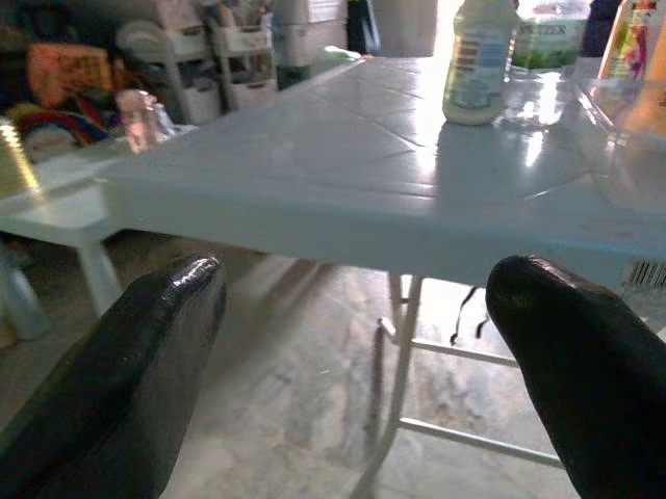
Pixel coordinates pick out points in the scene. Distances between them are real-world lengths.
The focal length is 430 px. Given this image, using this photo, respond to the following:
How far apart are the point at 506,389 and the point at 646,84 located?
32.29 inches

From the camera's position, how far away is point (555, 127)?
38.1cm

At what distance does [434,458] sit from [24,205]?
40.47 inches

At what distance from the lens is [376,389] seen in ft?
3.285

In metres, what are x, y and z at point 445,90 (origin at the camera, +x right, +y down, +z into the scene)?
(0.102, -0.149, 0.398)

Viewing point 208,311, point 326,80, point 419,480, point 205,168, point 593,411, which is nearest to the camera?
point 593,411

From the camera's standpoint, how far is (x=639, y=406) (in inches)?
2.31

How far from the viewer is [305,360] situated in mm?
1081

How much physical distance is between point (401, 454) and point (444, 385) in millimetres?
208

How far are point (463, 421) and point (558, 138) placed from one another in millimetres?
741

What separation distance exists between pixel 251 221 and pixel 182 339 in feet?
0.680

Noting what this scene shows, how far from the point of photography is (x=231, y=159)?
0.333 meters

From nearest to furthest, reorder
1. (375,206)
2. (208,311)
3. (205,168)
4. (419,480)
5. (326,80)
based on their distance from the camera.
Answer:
(208,311) < (375,206) < (205,168) < (326,80) < (419,480)

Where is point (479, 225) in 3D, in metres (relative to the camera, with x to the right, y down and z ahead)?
(0.077, -0.013, 0.232)

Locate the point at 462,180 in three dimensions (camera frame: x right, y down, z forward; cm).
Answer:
(8.5, -4.7, 28.8)

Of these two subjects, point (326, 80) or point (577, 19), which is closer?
point (577, 19)

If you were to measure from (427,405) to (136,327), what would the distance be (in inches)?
38.61

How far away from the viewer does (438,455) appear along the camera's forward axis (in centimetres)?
87.0

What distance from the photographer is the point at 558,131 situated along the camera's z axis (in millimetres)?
373

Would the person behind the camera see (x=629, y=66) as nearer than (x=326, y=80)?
Yes

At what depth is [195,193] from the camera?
283 millimetres

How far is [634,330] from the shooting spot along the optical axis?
0.215ft

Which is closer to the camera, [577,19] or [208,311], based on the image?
[208,311]
